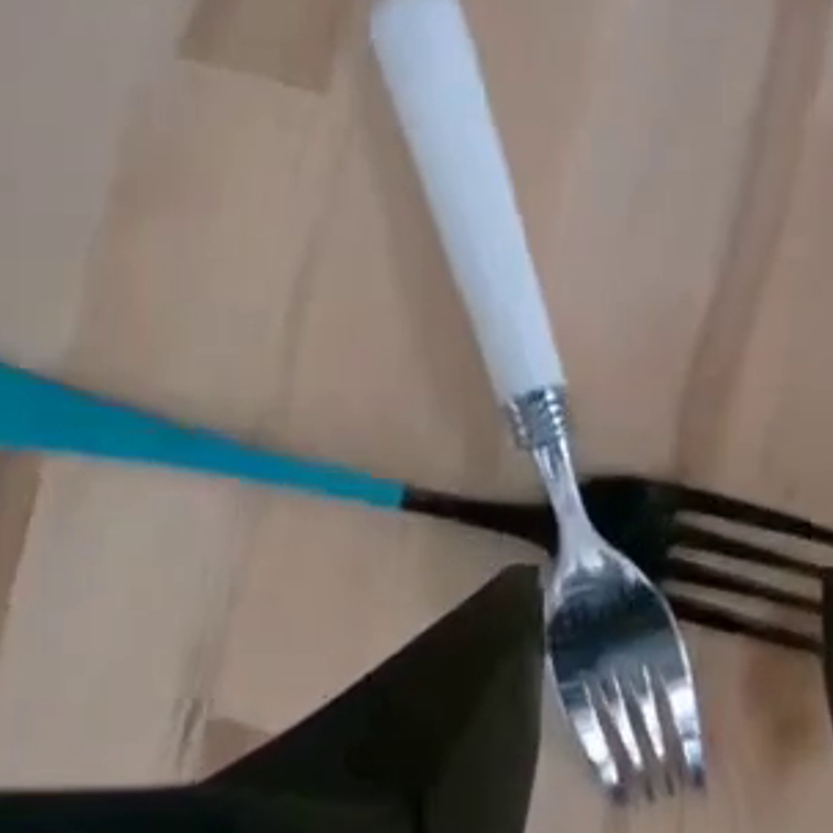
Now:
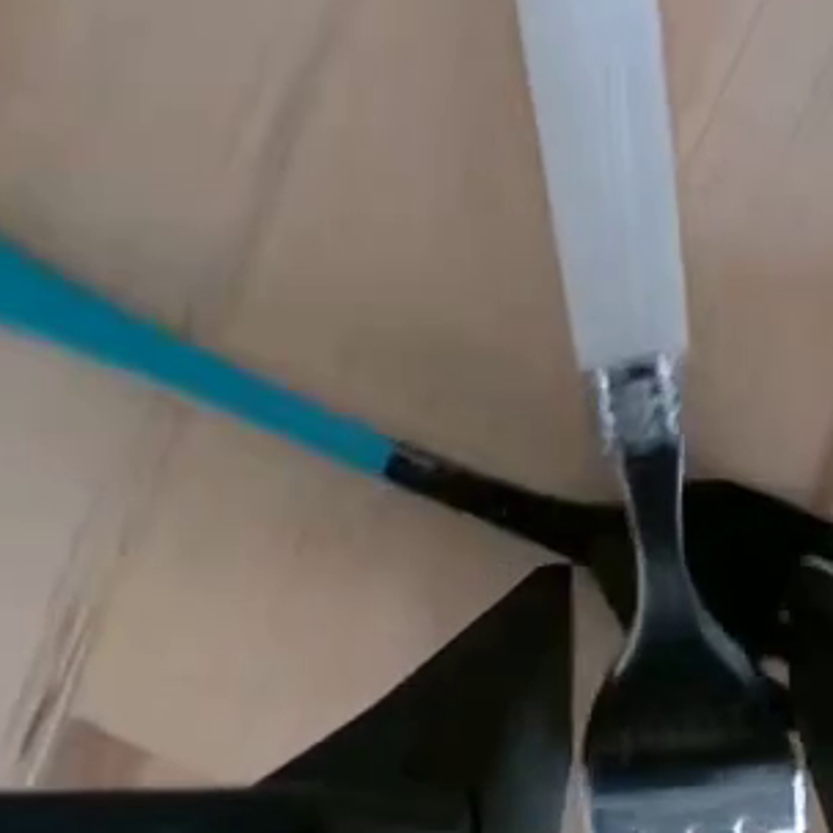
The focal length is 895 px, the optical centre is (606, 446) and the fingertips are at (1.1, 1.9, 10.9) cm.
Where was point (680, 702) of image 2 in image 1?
[597, 603]
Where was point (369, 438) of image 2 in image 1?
[385, 484]
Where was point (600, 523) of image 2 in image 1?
[542, 513]
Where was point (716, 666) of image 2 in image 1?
[617, 576]
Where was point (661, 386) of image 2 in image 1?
[548, 403]
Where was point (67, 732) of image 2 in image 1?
[211, 729]
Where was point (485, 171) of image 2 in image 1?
[429, 304]
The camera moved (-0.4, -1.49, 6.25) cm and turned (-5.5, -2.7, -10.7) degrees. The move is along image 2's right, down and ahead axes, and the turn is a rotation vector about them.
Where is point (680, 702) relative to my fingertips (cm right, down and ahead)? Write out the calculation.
In image 1: (597, 603)
Lens distortion: small
Corrected for the turn = (597, 603) rotated by (5.5, 2.7, 10.7) degrees = (618, 516)
Disparity in y = 516 - 702 = -186 px
Pixels from centre = 516 - 446 = 70 px
Depth = (focal length · move down - pixels from centre · move ahead) / disparity = (895 · (-1.49) - 70 · 6.25) / (-186) = (-1333.55 - 437.5) / (-186) = -1771.05 / (-186) = 9.5 cm
Right of the camera = (x - centre x) · depth / focal length = (680 - 606) · 9.5 / 895 = 0.8 cm
Down from the camera = (y - centre y) · depth / focal length = (702 - 446) · 9.5 / 895 = 2.7 cm
From the fingertips = (right, down, depth) - fingertips = (0.8, 2.7, 9.5) - (1.1, 1.9, 10.9) = (-0.3, 0.8, -1.4) cm
Between the fingers? yes
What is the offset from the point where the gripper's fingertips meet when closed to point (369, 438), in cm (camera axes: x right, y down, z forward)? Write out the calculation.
In image 1: (385, 484)
Lens distortion: small
Corrected for the turn = (385, 484) rotated by (5.5, 2.7, 10.7) degrees = (433, 361)
Disparity in y = 361 - 438 = -77 px
Pixels from centre = 361 - 446 = -85 px
Depth = (focal length · move down - pixels from centre · move ahead) / disparity = (895 · (-1.49) - (-85) · 6.25) / (-77) = (-1333.55 - (-531.25)) / (-77) = -802.3 / (-77) = 10.4 cm
Right of the camera = (x - centre x) · depth / focal length = (369 - 606) · 10.4 / 895 = -2.8 cm
Down from the camera = (y - centre y) · depth / focal length = (438 - 446) · 10.4 / 895 = -0.1 cm
From the fingertips = (right, down, depth) - fingertips = (-2.8, -0.1, 10.4) - (1.1, 1.9, 10.9) = (-3.9, -2.0, -0.5) cm
Between the fingers? no
